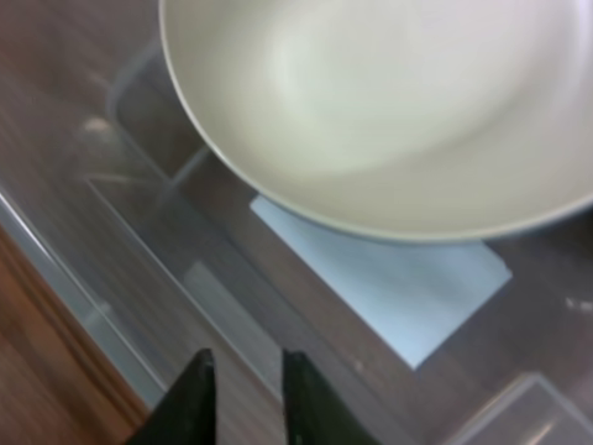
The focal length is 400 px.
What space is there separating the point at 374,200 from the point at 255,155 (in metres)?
0.053

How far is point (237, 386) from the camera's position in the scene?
22.7 centimetres

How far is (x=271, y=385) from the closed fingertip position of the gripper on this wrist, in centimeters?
14.2

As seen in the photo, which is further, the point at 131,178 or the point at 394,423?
the point at 131,178

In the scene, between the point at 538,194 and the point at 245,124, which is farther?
the point at 245,124

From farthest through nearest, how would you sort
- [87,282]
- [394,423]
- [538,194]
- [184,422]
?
[87,282]
[394,423]
[538,194]
[184,422]

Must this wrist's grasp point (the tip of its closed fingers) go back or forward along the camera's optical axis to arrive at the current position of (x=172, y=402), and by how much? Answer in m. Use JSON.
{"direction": "back", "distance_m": 0.030}

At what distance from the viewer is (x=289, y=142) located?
0.599 ft

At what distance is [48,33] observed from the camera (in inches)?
9.90

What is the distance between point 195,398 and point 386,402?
0.178 m

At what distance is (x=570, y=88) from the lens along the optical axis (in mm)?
169

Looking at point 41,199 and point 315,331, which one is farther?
point 41,199

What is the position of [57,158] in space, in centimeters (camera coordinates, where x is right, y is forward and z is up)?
(-15.5, 24.6, 4.1)

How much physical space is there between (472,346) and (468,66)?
5.47 inches

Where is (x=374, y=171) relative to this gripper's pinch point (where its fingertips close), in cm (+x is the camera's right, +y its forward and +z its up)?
(4.3, 8.8, 5.7)

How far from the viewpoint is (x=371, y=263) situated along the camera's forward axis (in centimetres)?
22.1

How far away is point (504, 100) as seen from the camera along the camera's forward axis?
18.5cm

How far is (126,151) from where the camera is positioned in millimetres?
241

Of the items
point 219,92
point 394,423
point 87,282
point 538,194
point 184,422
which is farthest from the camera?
point 87,282

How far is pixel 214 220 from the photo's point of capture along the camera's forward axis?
23.3 centimetres

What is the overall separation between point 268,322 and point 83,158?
15.5 centimetres

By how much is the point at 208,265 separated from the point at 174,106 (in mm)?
99

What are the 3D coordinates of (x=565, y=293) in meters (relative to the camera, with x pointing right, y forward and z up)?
(0.134, 0.213, -0.036)

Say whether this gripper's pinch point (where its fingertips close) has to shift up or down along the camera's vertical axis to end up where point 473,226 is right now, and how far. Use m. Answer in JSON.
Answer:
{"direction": "up", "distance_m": 0.033}

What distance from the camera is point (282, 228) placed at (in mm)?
228

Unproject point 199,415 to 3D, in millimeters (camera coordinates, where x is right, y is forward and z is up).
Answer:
(-16, 66, -32)

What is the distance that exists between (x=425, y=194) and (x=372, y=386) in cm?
11.4
